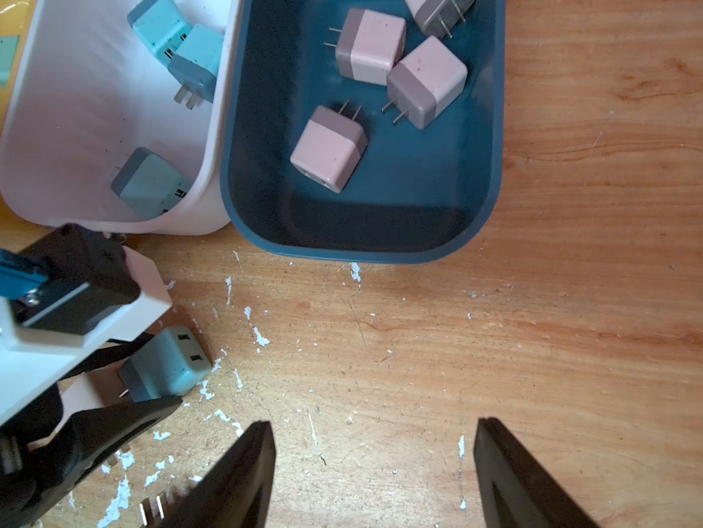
distance from the surface at (451, 389) to the held teal plug located at (168, 366) is roughly 19.8 cm
distance from the surface at (181, 117) to the surface at (248, 271) is roughly 14.5 cm
distance from the surface at (300, 458) to the surface at (48, 154) is roughly 28.6 cm
